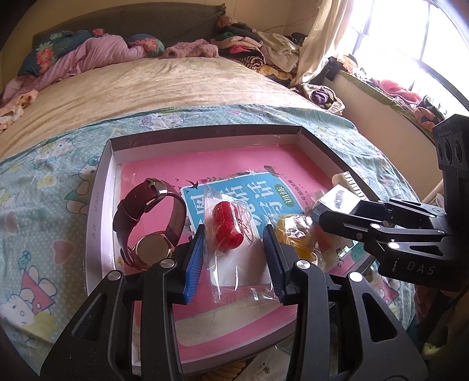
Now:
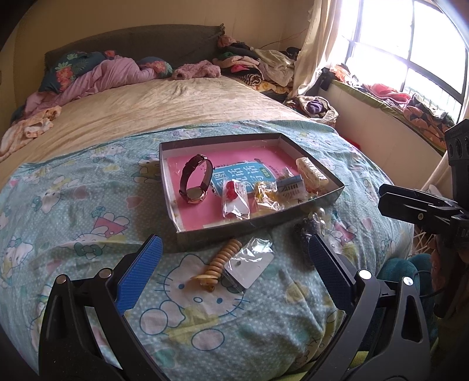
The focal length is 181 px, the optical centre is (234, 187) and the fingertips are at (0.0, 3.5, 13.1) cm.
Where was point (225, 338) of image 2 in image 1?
out of view
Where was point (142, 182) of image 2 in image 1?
[76, 213]
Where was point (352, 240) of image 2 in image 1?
[394, 301]
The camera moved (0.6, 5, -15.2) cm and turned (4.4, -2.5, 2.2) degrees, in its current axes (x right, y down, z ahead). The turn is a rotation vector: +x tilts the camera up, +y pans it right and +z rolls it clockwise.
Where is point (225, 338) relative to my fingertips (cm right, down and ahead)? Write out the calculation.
Match in image 1: out of view, so can't triangulate
Estimated depth ≈ 13.9 cm
Right of the camera ≈ -0.9 cm
Down from the camera ≈ 15.8 cm
Offset = (right, down, depth) - fingertips = (-0.9, 15.8, 13.9) - (0.0, 3.5, 13.1) = (-0.9, 12.3, 0.8) cm
Between the fingers? no
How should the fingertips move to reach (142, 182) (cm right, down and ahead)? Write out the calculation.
Match in image 1: (76, 213)
Lens distortion: too large to triangulate
Estimated depth ≈ 28.7 cm
Right of the camera ≈ -16.1 cm
Down from the camera ≈ -0.8 cm
Offset = (right, down, depth) - fingertips = (-16.1, -0.8, 28.7) - (0.0, 3.5, 13.1) = (-16.1, -4.3, 15.6) cm
Between the fingers? no
